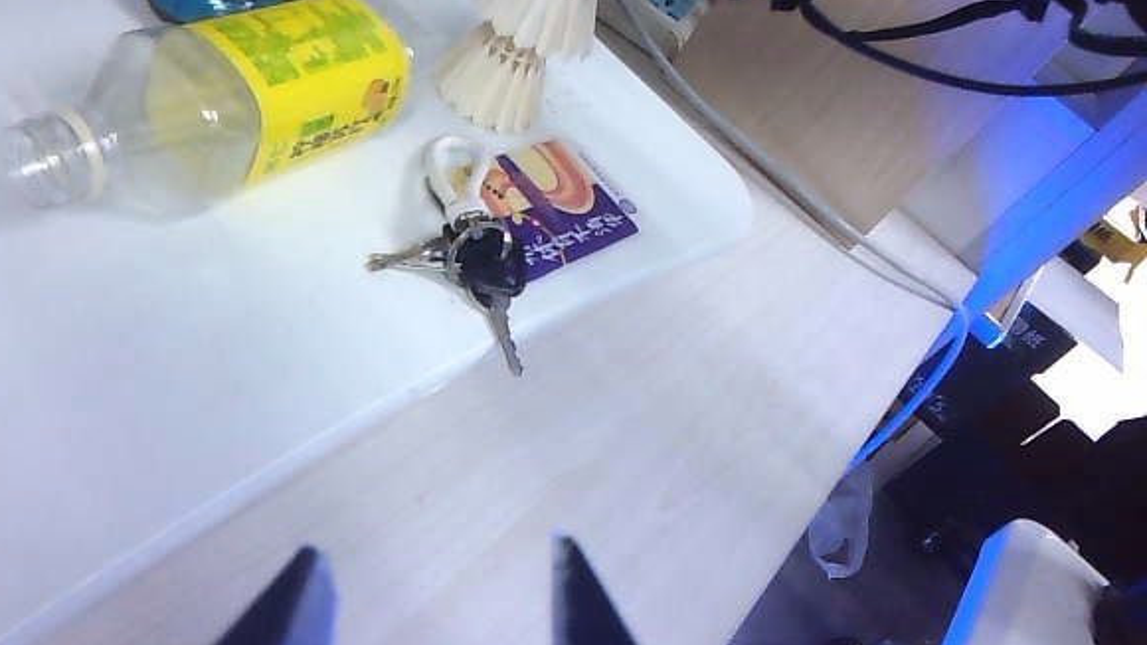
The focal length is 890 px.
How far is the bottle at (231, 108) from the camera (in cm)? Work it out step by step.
True size ≈ 15.3 cm
Edge pixels: (5, 152), (407, 74)
Apparent size = √((407 - 5)² + (152 - 74)²) = 409 px
Depth = focal length · true size / apparent size = 890 · 15.3 / 409 = 33.3 cm
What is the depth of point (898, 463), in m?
1.719
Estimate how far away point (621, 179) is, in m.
0.495
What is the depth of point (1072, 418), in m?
1.513
